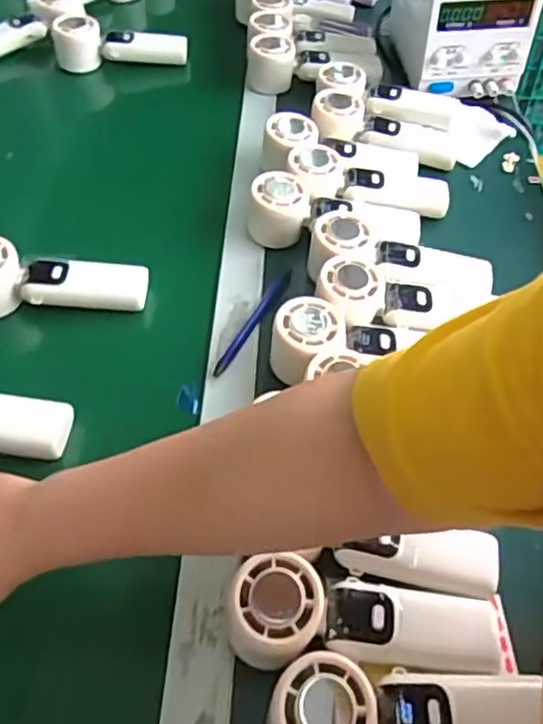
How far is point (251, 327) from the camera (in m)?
0.598
